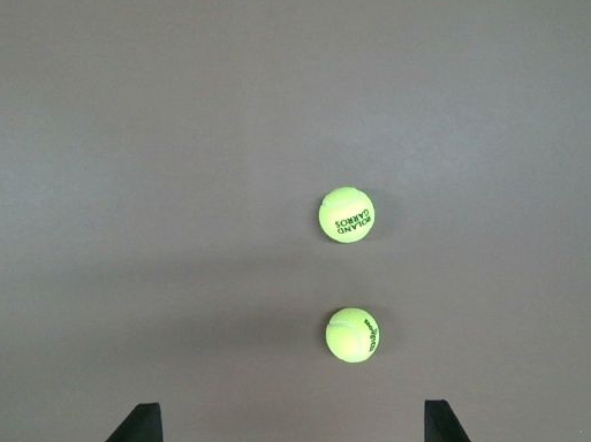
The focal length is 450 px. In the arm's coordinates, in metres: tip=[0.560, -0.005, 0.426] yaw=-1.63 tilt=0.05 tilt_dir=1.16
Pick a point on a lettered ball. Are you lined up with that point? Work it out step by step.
Lettered ball: at (347, 214)
Going straight down, the gripper lands at: (328, 260)
Error right in the picture ≈ 0.024 m
Error up in the picture ≈ 0.062 m
Picture right, in the arm's axes = (cos(yaw), sin(yaw)) = (cos(-1.63), sin(-1.63)) = (-0.059, -0.998)
Picture up, in the arm's axes = (-sin(yaw), cos(yaw)) = (0.998, -0.059)
Move = error right · picture right + error up · picture up = 0.024 · (-0.059, -0.998) + 0.062 · (0.998, -0.059) = (0.060, -0.028) m
New position = tip + move = (0.560, -0.005) + (0.060, -0.028) = (0.620, -0.033) m
Distance to move = √(0.060² + (-0.028)²) = 0.066 m
Lined up (within 0.02 m)? 0.066 ≥ 0.02, so no
